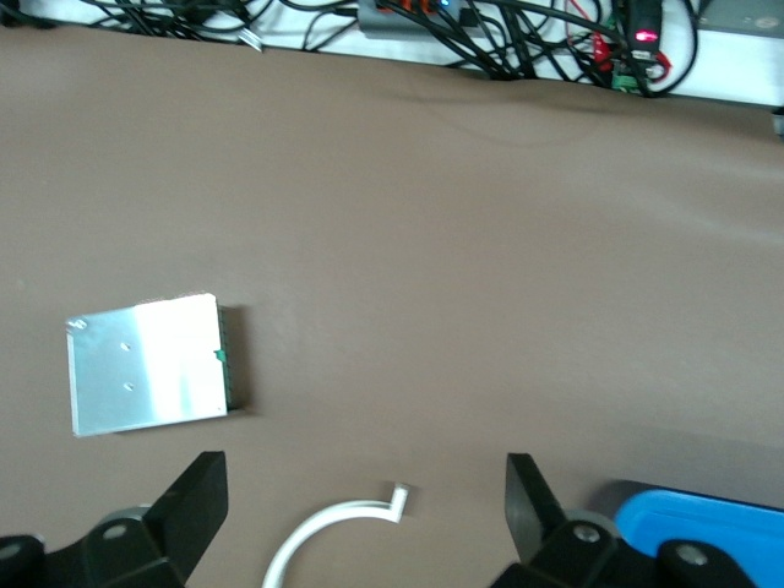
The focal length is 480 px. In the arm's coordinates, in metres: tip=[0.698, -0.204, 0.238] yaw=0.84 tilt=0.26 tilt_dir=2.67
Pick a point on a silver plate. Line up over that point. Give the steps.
Silver plate: pixel (148, 361)
Spot straight below the gripper: (404, 418)
Offset right in the picture ≈ -0.206 m
Offset up in the picture ≈ 0.050 m
Picture right, in the arm's axes = (cos(yaw), sin(yaw)) = (cos(0.84), sin(0.84)) = (0.667, 0.745)
Picture up, in the arm's axes = (-sin(yaw), cos(yaw)) = (-0.745, 0.667)
Move = offset right × picture right + offset up × picture up = -0.206 × (0.667, 0.745) + 0.050 × (-0.745, 0.667) = (-0.175, -0.120) m
Target = tip + move = (0.698, -0.204) + (-0.175, -0.120) = (0.523, -0.324) m
Length of the move = √((-0.175)² + (-0.120)²) = 0.212 m
Lined up before moving (within 0.02 m)? 0.212 ≥ 0.02, so no
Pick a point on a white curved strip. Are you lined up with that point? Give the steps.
White curved strip: pixel (355, 508)
Spot straight below the gripper: (404, 418)
Offset right in the picture ≈ -0.039 m
Offset up in the picture ≈ -0.067 m
Picture right, in the arm's axes = (cos(yaw), sin(yaw)) = (cos(0.84), sin(0.84)) = (0.667, 0.745)
Picture up, in the arm's axes = (-sin(yaw), cos(yaw)) = (-0.745, 0.667)
Move = offset right × picture right + offset up × picture up = -0.039 × (0.667, 0.745) + (-0.067) × (-0.745, 0.667) = (0.024, -0.074) m
Target = tip + move = (0.698, -0.204) + (0.024, -0.074) = (0.722, -0.278) m
Length of the move = √(0.024² + (-0.074)²) = 0.078 m
Lined up (within 0.02 m)? 0.078 ≥ 0.02, so no
